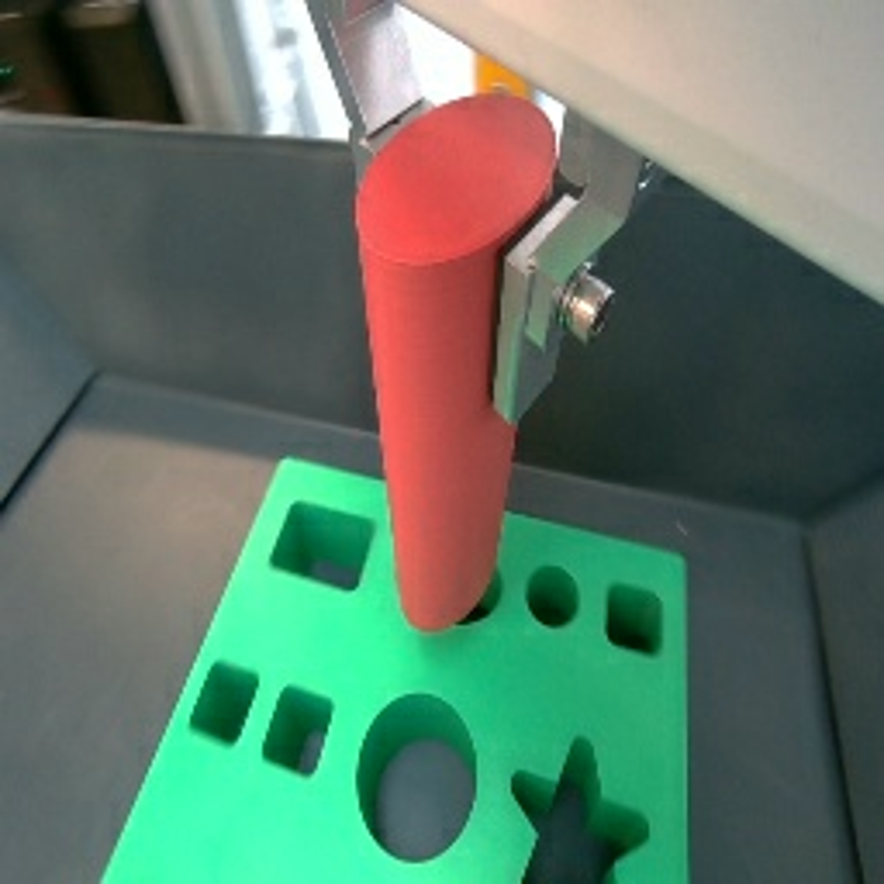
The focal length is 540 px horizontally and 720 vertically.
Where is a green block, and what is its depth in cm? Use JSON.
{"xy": [568, 668], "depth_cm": 25.3}
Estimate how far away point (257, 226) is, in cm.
34.9
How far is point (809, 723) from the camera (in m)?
0.28
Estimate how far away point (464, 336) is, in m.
0.12
